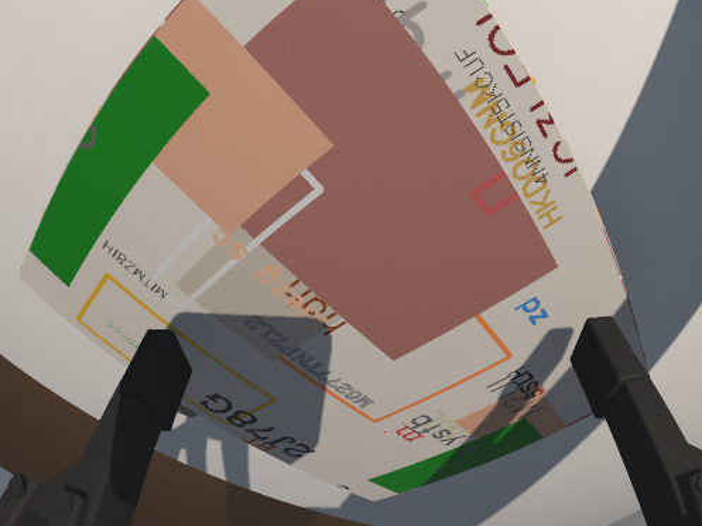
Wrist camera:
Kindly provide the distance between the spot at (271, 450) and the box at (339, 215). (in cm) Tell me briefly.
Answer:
About 10.1 cm, straight-line.
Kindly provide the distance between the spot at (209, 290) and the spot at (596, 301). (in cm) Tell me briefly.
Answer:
About 9.9 cm, straight-line.
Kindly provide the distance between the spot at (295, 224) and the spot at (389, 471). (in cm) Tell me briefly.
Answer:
About 11.4 cm, straight-line.
